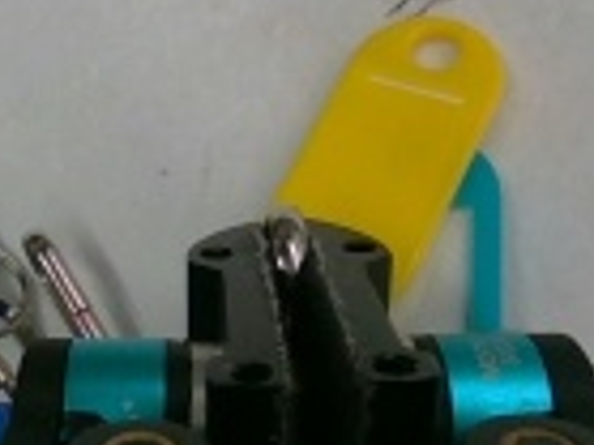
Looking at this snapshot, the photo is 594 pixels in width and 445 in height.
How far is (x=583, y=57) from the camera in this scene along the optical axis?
5.21 inches

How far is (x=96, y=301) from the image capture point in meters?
0.135

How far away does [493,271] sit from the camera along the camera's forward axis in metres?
0.126

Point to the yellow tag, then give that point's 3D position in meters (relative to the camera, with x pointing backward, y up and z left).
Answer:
(395,143), at (-0.131, 0.011, -0.013)

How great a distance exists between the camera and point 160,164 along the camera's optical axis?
5.49 inches

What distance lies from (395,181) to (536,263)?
0.021 metres

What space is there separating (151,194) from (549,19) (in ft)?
0.201

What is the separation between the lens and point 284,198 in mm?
133

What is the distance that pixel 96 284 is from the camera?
13.5cm

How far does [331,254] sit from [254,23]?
5.8cm

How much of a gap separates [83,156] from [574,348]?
0.273 ft

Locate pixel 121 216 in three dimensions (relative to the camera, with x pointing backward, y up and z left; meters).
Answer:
(-0.138, 0.001, 0.027)

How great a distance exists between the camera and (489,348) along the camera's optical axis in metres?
0.086

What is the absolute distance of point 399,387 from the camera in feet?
0.259

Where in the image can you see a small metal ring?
(288, 241)

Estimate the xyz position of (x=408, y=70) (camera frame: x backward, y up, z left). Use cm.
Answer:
(-13.5, 2.1, -1.5)
